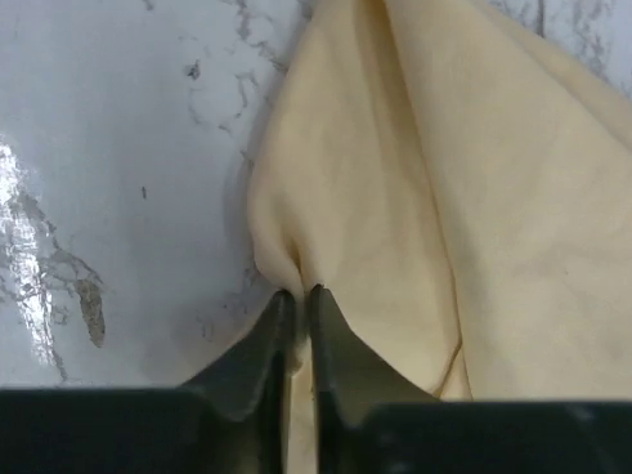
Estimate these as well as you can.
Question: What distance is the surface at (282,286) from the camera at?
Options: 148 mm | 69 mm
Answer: 148 mm

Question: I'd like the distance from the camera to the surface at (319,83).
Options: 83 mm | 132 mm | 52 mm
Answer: 132 mm

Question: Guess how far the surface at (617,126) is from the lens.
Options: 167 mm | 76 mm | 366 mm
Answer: 167 mm

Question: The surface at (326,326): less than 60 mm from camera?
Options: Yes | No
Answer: No

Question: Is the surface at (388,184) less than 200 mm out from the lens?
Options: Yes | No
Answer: Yes

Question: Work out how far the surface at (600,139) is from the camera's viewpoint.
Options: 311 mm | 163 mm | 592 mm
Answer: 163 mm

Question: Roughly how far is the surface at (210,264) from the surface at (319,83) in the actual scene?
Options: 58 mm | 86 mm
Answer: 58 mm

